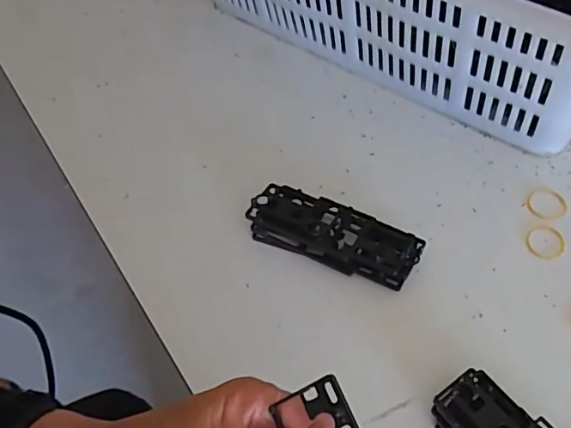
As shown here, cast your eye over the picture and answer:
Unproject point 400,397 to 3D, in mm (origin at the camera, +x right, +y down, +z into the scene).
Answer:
(72, 115, 324)

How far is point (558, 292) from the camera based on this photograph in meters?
0.362

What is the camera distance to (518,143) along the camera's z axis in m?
0.449

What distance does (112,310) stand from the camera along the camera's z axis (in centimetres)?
128.3

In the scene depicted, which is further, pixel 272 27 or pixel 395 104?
pixel 272 27

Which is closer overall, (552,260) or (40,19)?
(552,260)

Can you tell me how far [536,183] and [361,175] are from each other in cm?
14.6

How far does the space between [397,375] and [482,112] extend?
245mm

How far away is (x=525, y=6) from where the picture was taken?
0.345 m

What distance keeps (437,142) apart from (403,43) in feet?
0.292

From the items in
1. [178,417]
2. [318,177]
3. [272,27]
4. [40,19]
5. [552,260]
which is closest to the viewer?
[178,417]

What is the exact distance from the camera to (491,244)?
0.392 m

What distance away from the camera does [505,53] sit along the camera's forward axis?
15.34 inches

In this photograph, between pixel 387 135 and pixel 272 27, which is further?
pixel 272 27

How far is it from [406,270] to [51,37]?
0.565 m

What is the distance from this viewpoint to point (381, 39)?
46.9 centimetres

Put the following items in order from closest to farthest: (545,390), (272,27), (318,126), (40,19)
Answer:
(545,390) → (318,126) → (272,27) → (40,19)

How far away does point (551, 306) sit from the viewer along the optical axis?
355mm

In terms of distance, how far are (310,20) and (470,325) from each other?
0.334 meters

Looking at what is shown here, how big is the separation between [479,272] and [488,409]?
113 millimetres

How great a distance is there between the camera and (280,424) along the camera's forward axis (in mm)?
240

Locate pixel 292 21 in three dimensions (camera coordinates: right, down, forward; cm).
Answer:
(0.8, -19.4, 54.6)

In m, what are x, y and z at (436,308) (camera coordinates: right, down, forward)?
(0.106, 0.066, 0.362)
